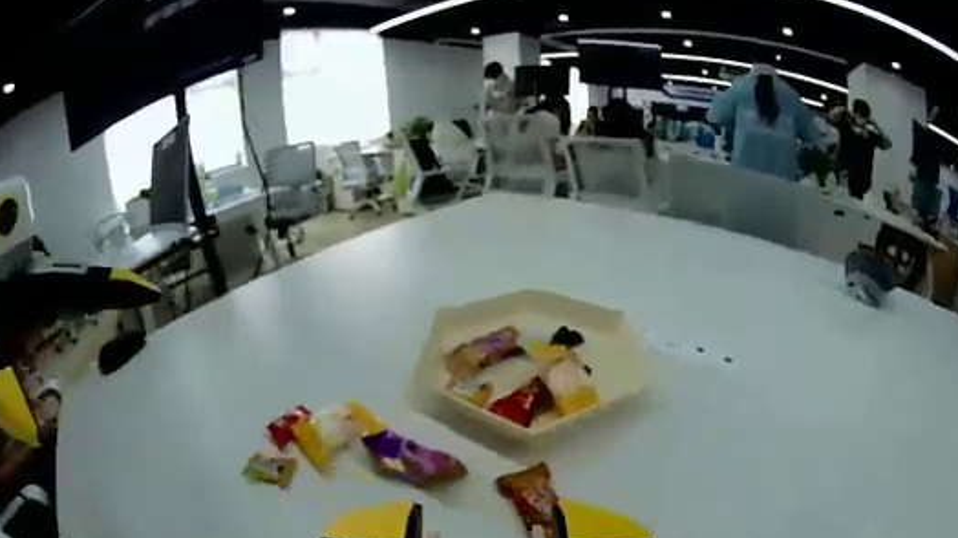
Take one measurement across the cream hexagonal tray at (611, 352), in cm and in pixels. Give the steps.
Actual size: about 19.7 cm
Opposite edges: (428, 337), (635, 394)
Apparent size = sqrt((635 - 428)^2 + (394 - 337)^2) = 215 px
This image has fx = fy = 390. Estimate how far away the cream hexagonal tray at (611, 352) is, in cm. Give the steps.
Depth = focal length * actual size / apparent size = 390 * 19.7 / 215 = 35.7 cm
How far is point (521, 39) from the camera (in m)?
5.01
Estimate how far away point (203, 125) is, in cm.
312.3
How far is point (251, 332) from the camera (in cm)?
44.8
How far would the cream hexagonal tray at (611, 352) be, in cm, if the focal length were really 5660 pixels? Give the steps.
Depth = focal length * actual size / apparent size = 5660 * 19.7 / 215 = 518.6 cm
